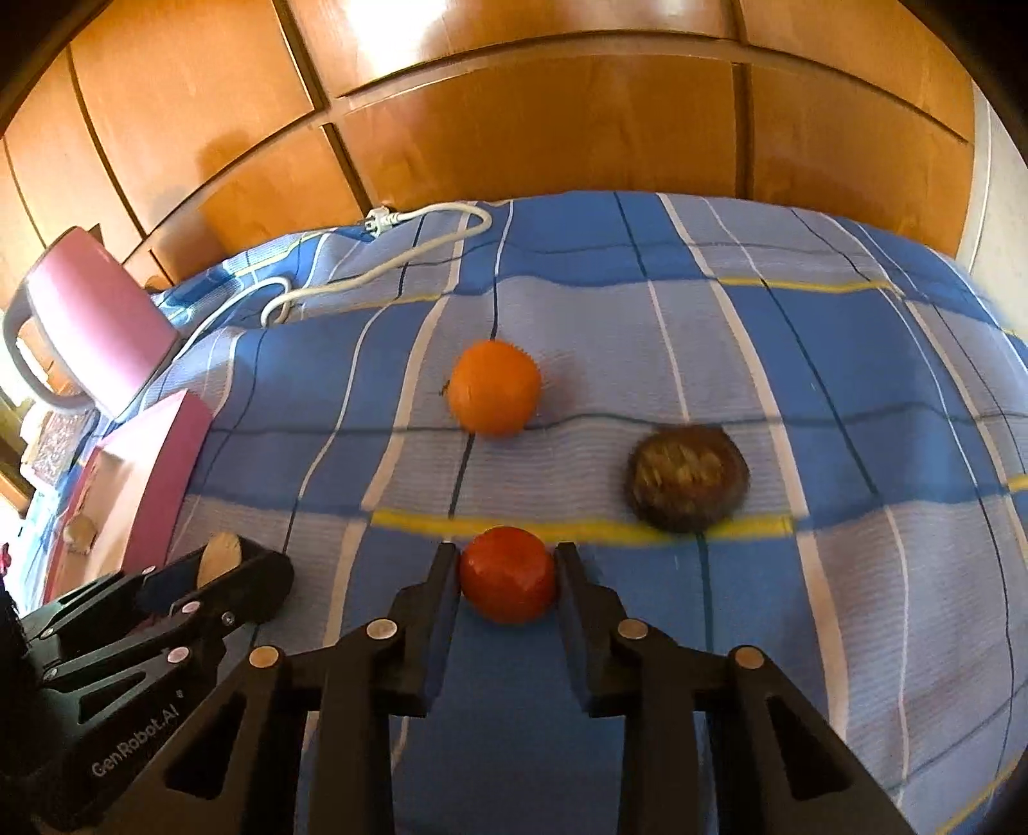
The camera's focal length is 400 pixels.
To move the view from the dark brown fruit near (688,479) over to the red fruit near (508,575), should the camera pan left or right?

Left.

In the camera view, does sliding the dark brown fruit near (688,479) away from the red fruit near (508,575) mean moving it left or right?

Right.

